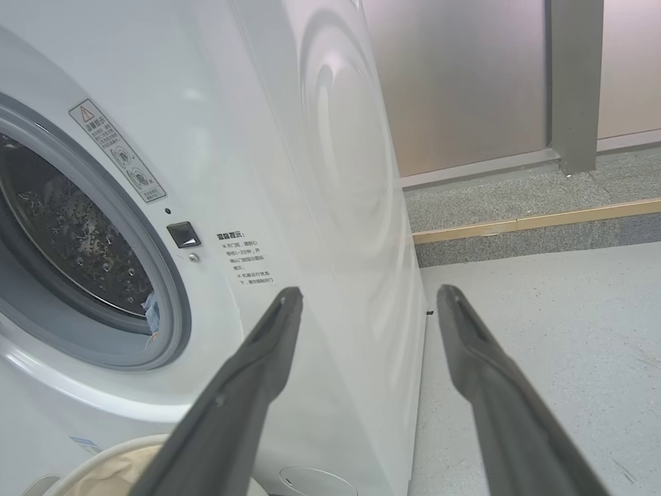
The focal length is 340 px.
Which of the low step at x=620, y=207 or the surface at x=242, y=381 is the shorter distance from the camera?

The surface at x=242, y=381

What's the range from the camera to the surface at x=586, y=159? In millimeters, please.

919 mm

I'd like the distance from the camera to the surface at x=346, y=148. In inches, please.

15.3 in

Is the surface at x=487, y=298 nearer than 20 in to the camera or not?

No

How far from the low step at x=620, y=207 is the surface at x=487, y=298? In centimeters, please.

40.6 cm

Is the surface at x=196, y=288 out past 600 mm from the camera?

No

